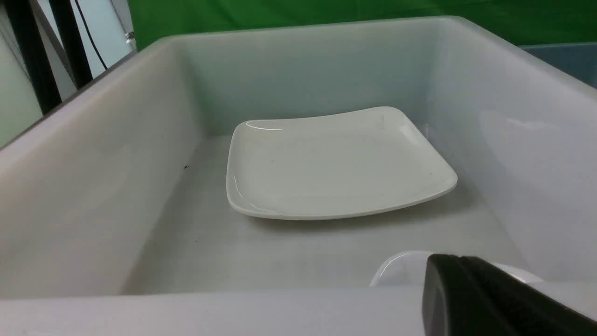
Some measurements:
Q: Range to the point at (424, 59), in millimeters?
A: 556 mm
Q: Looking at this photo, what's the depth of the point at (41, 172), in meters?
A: 0.28 m
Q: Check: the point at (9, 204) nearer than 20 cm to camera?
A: no
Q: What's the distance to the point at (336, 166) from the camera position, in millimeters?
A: 491 mm
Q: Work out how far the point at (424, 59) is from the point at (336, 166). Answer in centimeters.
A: 20 cm
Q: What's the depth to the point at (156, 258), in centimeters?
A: 39 cm
